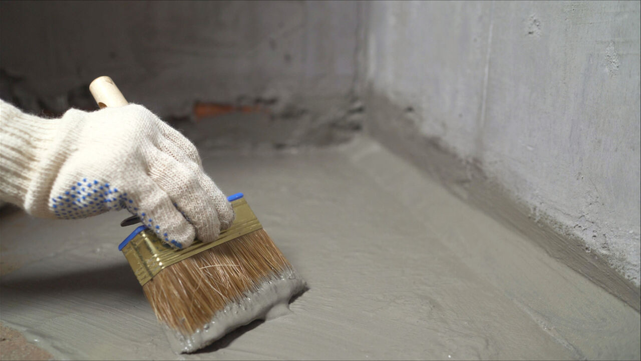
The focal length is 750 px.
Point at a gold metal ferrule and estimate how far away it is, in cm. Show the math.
Location: (166, 256)
Endpoints: (128, 263), (257, 219)
Span in pixels = √((257 − 128)² + (263 − 219)²) = 136 px
Real span ≈ 9.8 cm
Depth = focal length × real span ÷ span in pixels = 750 × 9.8 ÷ 136 = 54.0 cm
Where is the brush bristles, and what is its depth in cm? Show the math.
Location: (213, 281)
Endpoints: (153, 310), (277, 249)
Span in pixels = √((277 − 153)² + (310 − 249)²) = 138 px
Real span ≈ 10.0 cm
Depth = focal length × real span ÷ span in pixels = 750 × 10.0 ÷ 138 = 54.3 cm
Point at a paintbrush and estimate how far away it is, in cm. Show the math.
Location: (208, 271)
Endpoints: (89, 86), (251, 320)
Span in pixels = √((251 − 89)² + (320 − 86)²) = 285 px
Real span ≈ 20.8 cm
Depth = focal length × real span ÷ span in pixels = 750 × 20.8 ÷ 285 = 54.7 cm
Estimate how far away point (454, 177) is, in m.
0.772
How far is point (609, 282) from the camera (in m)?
0.567
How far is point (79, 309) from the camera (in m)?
0.572
